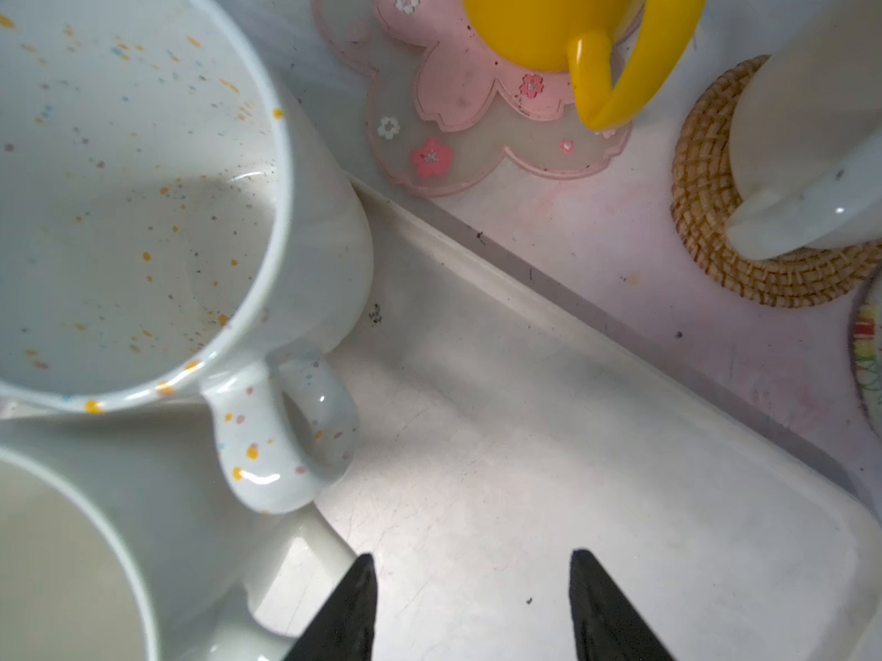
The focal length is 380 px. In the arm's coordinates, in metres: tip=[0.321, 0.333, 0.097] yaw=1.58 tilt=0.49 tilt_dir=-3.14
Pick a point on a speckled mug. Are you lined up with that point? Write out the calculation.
Speckled mug: at (70, 292)
Going straight down, the gripper lands at: (466, 474)
Gap right in the image ≈ -0.113 m
Gap up in the image ≈ 0.065 m
Image right, in the arm's axes = (cos(yaw), sin(yaw)) = (cos(1.58), sin(1.58)) = (-0.009, 1.000)
Image up, in the arm's axes = (-sin(yaw), cos(yaw)) = (-1.000, -0.009)
Move = gap right · image right + gap up · image up = -0.113 · (-0.009, 1.000) + 0.065 · (-1.000, -0.009) = (-0.064, -0.114) m
New position = tip + move = (0.321, 0.333) + (-0.064, -0.114) = (0.257, 0.219) m
Length of the move = √((-0.064)² + (-0.114)²) = 0.131 m
Lined up (within 0.02 m)? 0.131 ≥ 0.02, so no
